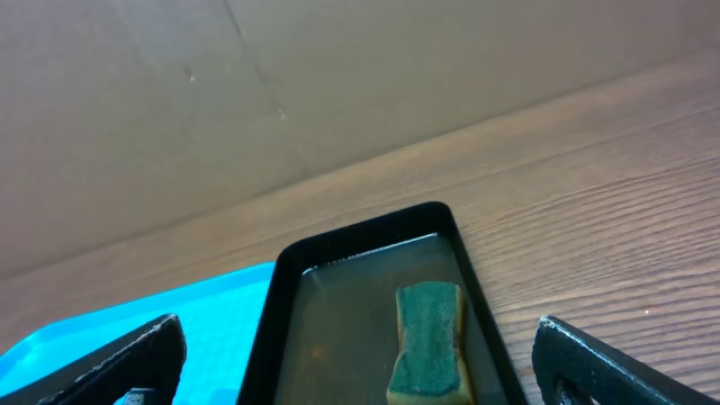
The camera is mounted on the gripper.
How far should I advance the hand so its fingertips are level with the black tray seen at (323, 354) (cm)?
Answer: 15.6 cm
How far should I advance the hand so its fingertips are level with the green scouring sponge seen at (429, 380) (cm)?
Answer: 8.8 cm
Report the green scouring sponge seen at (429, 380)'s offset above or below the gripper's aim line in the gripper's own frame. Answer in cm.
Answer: 12.5 cm down
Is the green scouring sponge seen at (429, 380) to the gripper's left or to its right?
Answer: right
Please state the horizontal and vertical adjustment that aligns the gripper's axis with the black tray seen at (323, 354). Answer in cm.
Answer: 2.9 cm to the left, 17.7 cm down
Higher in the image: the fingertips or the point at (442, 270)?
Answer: the point at (442, 270)
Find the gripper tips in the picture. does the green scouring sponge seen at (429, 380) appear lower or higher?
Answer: lower
